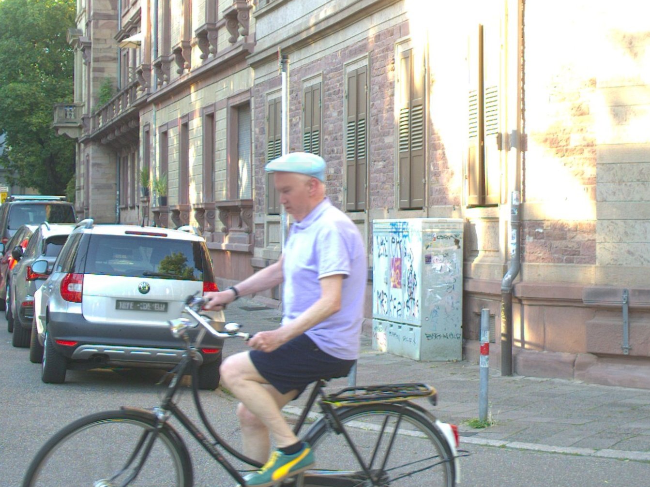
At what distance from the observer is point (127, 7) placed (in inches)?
2527

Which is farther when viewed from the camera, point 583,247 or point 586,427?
point 583,247

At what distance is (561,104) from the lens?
664 inches

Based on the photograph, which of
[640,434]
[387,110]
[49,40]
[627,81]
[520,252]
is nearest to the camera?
[640,434]

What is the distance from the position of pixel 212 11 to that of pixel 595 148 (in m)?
21.9

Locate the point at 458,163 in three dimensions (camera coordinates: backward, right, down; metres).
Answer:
(-19.89, 1.60, -0.96)

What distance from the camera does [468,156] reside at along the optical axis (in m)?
19.4

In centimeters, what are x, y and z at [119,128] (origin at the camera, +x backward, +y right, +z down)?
(-5957, -739, -409)

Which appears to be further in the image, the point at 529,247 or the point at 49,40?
the point at 49,40

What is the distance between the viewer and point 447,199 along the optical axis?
20.2 m

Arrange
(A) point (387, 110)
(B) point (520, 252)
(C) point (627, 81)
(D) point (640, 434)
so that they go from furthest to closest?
(A) point (387, 110), (B) point (520, 252), (C) point (627, 81), (D) point (640, 434)

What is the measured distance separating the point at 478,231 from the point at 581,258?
2297mm

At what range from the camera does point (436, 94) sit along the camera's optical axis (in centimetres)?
2068

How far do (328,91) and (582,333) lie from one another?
10.5 meters

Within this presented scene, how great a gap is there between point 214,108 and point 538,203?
67.4 feet

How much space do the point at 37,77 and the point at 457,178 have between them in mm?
59680

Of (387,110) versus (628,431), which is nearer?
(628,431)

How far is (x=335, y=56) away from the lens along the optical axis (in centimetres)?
2598

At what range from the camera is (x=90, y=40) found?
227 feet

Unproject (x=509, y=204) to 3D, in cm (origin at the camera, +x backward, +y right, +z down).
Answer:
(-1801, 200, -42)

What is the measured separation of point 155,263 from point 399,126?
22.7 feet

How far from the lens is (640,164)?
52.7 ft

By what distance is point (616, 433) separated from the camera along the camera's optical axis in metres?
13.0
